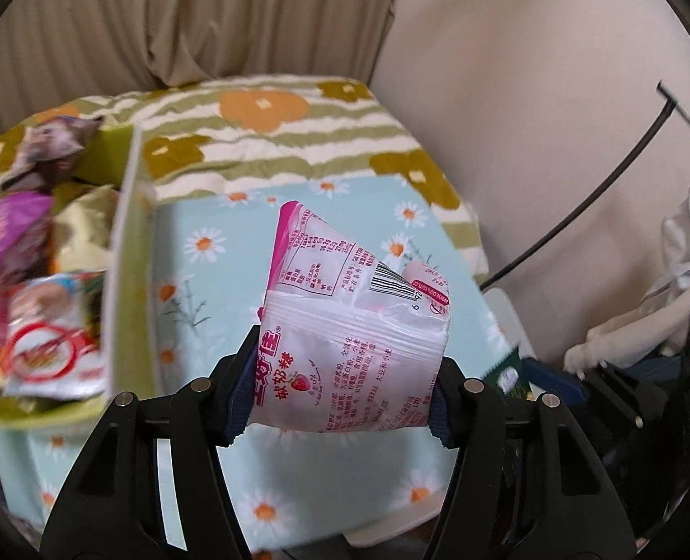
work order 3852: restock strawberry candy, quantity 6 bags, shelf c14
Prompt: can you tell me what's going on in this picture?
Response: a black gripper is holding a crumpled white and pink packet over a table with a light blue flowered cloth, next to a green bin full of wrapped snacks.

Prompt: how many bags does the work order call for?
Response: 6 bags

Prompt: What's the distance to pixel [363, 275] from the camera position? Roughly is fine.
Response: 103 mm

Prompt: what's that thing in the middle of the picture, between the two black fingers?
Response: it's a white and pink plastic snack bag with red printing and a barcode.

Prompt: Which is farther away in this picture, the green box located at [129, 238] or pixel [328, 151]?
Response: pixel [328, 151]

